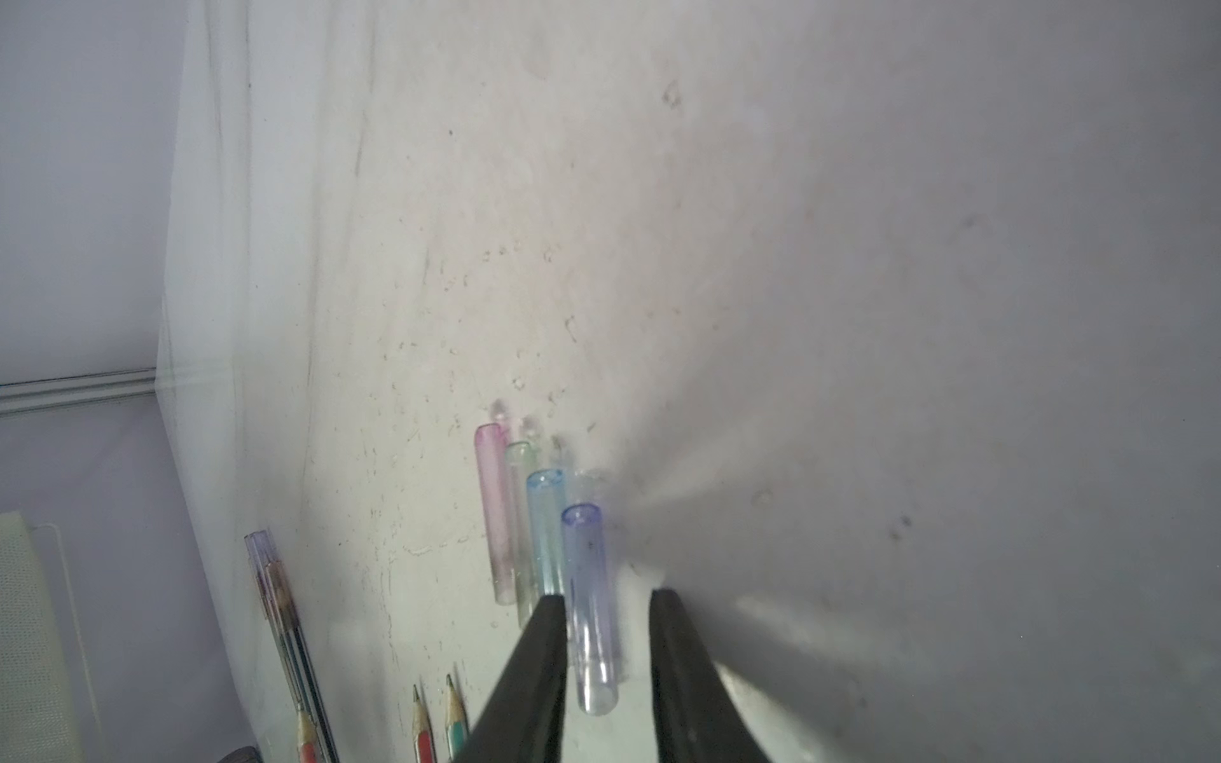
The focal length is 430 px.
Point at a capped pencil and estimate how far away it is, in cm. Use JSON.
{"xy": [274, 582], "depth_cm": 31.2}
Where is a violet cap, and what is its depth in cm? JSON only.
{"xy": [590, 582], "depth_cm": 10.5}
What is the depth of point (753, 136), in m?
0.071
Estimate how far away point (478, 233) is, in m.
0.119
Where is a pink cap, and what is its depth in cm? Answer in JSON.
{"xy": [496, 515], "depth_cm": 12.0}
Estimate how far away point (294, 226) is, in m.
0.202
